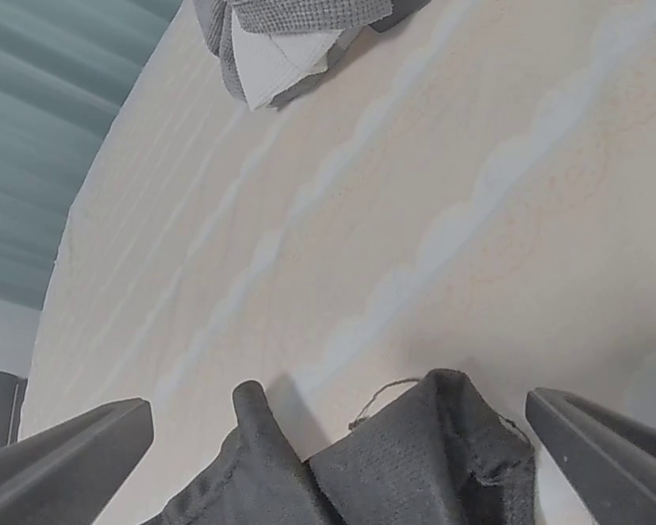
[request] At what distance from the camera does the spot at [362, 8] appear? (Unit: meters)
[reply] 0.164 meters.
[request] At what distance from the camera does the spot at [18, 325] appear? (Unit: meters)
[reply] 2.152 meters.
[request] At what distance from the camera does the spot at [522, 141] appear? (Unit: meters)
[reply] 0.119 meters.
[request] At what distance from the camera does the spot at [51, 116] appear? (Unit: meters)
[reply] 1.373 meters.
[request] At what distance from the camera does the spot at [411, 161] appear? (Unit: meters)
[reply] 0.155 meters.
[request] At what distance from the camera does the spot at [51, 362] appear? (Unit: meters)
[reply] 0.745 meters.
